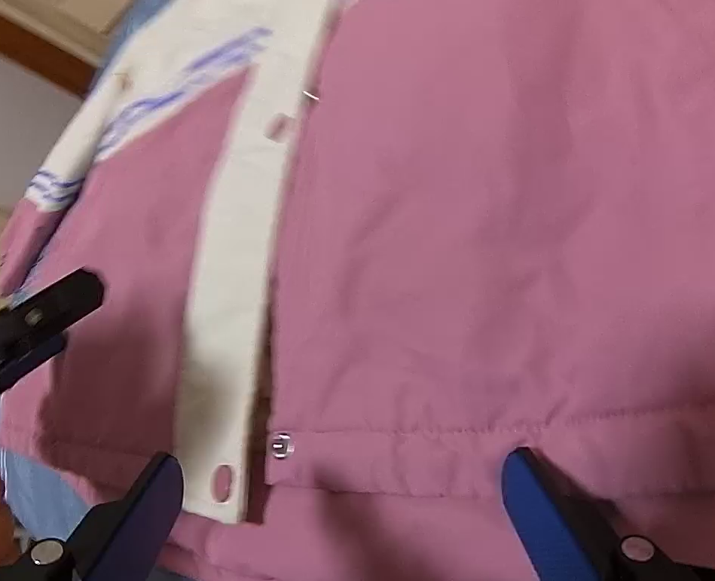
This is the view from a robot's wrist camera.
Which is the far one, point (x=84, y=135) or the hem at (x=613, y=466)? It's point (x=84, y=135).
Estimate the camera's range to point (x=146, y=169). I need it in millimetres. The depth is 291 mm.
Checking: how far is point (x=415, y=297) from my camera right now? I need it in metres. Roughly 0.129 m from the viewpoint.
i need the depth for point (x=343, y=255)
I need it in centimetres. Point (x=343, y=255) sits about 14.8 cm away.
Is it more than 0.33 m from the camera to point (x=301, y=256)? No
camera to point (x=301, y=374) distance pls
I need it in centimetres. 14.5 cm.
